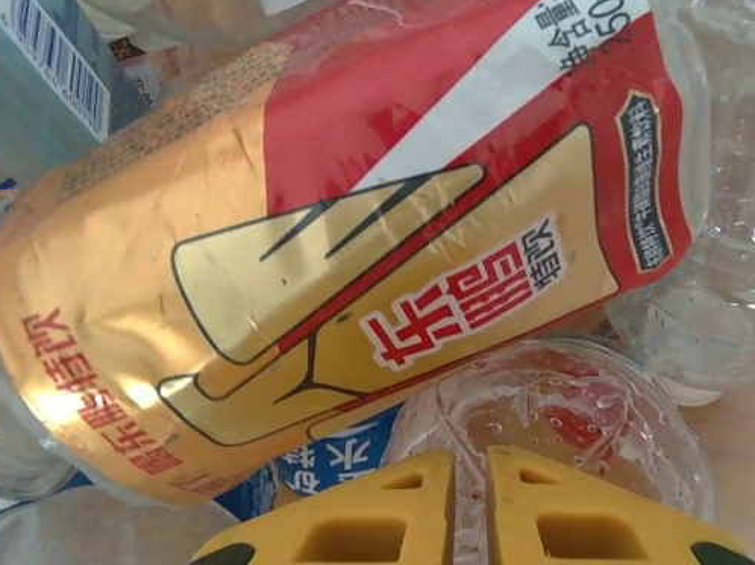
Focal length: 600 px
Q: Where's the red-and-gold labelled bottle at pixel (x=360, y=232) relative to you, gripper frame, all three ways?
[A] left by 0.013 m, down by 0.045 m and back by 0.006 m
[B] left by 0.013 m, up by 0.045 m and back by 0.006 m
A: B
